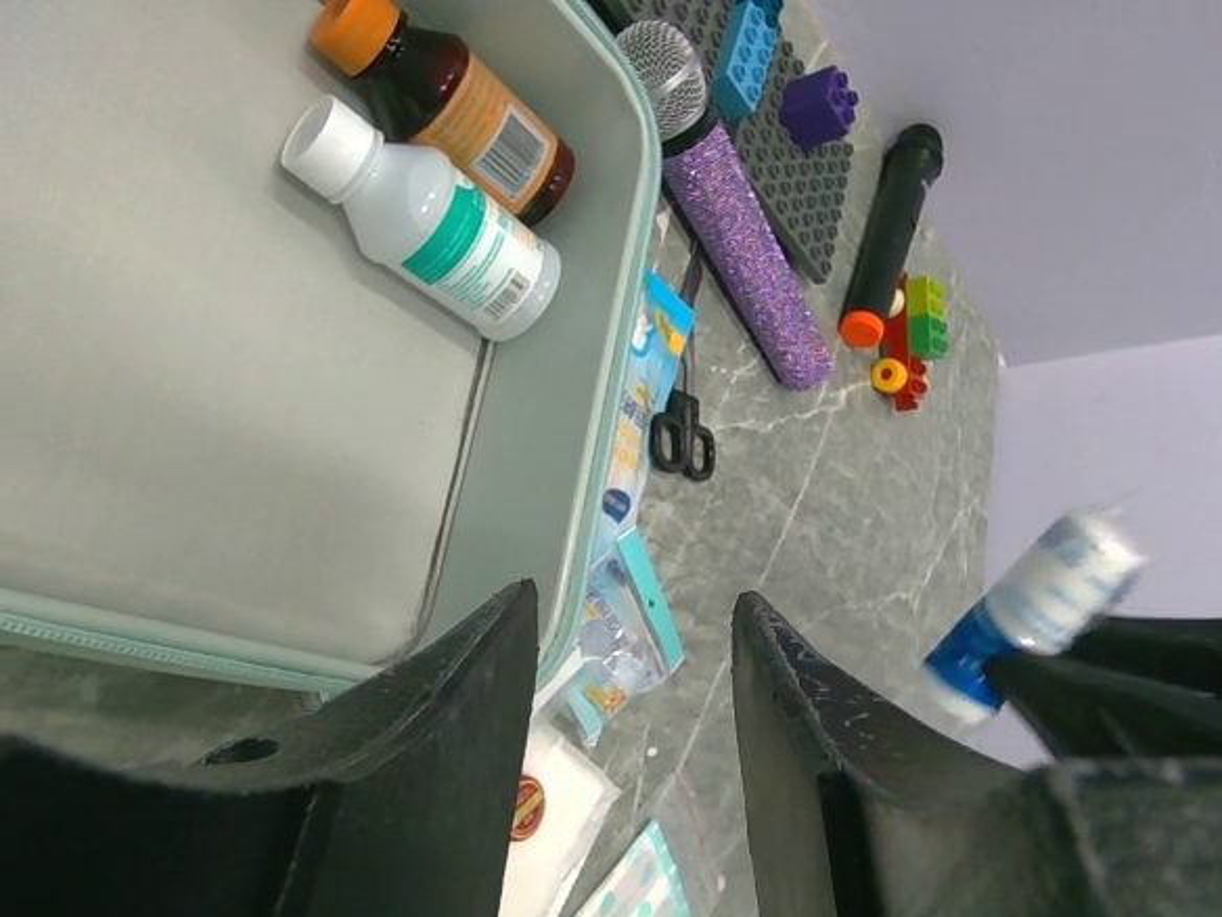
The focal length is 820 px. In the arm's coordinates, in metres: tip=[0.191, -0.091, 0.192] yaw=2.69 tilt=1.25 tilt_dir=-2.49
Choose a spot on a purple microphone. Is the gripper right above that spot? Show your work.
Purple microphone: pixel (733, 199)
Where the gripper would land: (185, 602)
Gap right in the picture: about 0.253 m
Gap up in the picture: about 0.232 m
Picture right, in the arm's axes = (cos(yaw), sin(yaw)) = (cos(2.69), sin(2.69)) = (-0.900, 0.436)
Picture up, in the arm's axes = (-sin(yaw), cos(yaw)) = (-0.436, -0.900)
Move = gap right * picture right + gap up * picture up = 0.253 * (-0.900, 0.436) + 0.232 * (-0.436, -0.900) = (-0.329, -0.098) m
Target = tip + move = (0.191, -0.091) + (-0.329, -0.098) = (-0.138, -0.189) m
Distance to move = sqrt((-0.329)^2 + (-0.098)^2) = 0.343 m
Lined up (within 0.02 m)? 0.343 >= 0.02, so no
